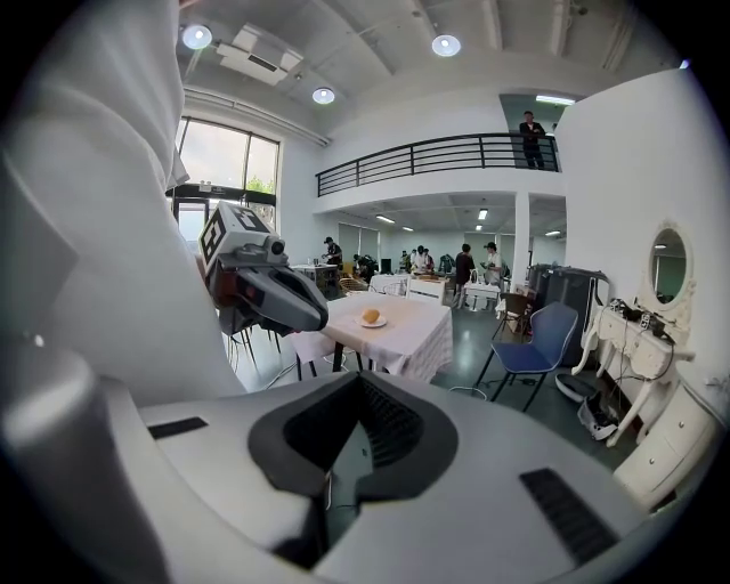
The food at x=371, y=316 appears at a camera distance of 0.82 m.
Seen from the camera, the distant table at x=399, y=337 lies at a depth of 0.70 m.
In this image, the depth of the spot at pixel x=371, y=172 is roughly 4.01 m.
From the camera's viewpoint, the farther of the spot at pixel x=446, y=363 and the spot at pixel x=262, y=346 is the spot at pixel x=262, y=346.
Seen from the camera, the spot at pixel x=345, y=246 lies at a depth of 6.57 m.
